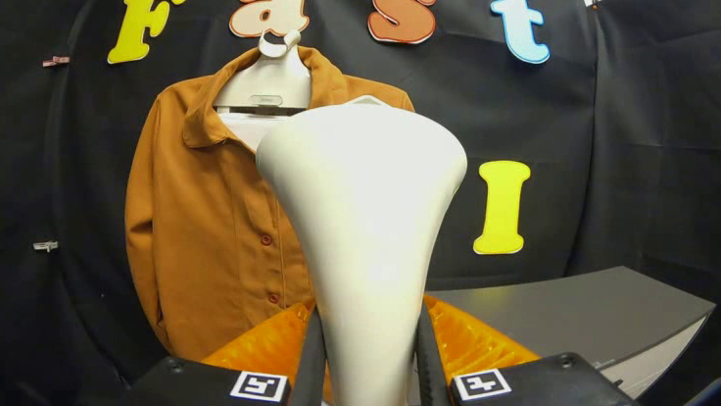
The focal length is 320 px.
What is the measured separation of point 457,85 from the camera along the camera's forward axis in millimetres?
828

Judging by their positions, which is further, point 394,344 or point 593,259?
point 593,259

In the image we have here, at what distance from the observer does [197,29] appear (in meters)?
0.721

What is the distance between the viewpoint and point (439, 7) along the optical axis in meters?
0.779

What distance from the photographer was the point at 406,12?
779 mm

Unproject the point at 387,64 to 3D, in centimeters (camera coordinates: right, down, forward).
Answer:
(7.4, -44.3, 82.0)

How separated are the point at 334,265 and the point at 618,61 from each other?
124.7cm

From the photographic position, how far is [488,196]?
2.904 ft

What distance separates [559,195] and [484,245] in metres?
0.319

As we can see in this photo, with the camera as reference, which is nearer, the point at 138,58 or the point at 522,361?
the point at 522,361

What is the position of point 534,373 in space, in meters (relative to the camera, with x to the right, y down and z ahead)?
(0.046, 0.056, 0.067)

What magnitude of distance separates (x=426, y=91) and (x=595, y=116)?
0.639 m

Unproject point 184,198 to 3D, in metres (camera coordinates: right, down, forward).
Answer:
(-0.231, 0.001, 0.380)

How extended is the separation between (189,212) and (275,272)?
144 millimetres

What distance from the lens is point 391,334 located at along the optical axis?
0.110 meters

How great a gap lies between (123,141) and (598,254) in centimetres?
157.1

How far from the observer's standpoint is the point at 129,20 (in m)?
0.680

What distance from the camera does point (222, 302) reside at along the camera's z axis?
0.390 metres

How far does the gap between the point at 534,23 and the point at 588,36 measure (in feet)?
0.822

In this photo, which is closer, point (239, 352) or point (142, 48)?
point (239, 352)

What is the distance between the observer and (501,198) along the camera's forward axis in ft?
2.914
